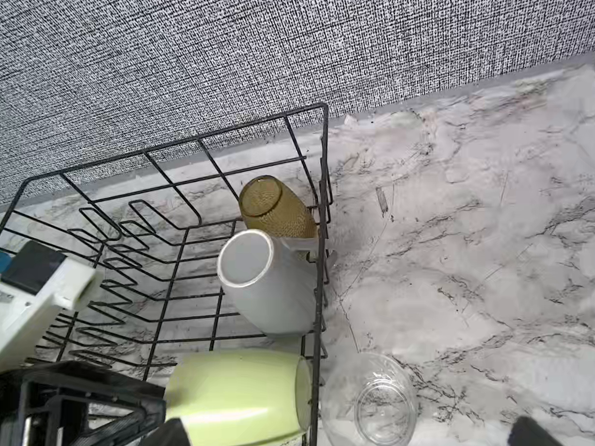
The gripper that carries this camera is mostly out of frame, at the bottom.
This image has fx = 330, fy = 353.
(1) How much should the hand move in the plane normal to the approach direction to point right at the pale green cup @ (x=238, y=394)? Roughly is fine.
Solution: left: 8 cm and down: 12 cm
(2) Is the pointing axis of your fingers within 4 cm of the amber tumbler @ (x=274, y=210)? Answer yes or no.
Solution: no
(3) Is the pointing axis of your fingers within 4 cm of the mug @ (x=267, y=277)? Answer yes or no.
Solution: no
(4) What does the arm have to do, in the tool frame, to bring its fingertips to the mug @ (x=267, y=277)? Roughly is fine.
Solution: left: 6 cm, down: 5 cm and forward: 16 cm
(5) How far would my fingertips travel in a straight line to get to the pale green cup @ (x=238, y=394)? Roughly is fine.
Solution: roughly 19 cm
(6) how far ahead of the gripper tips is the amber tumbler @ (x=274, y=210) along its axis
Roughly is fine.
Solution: roughly 25 cm
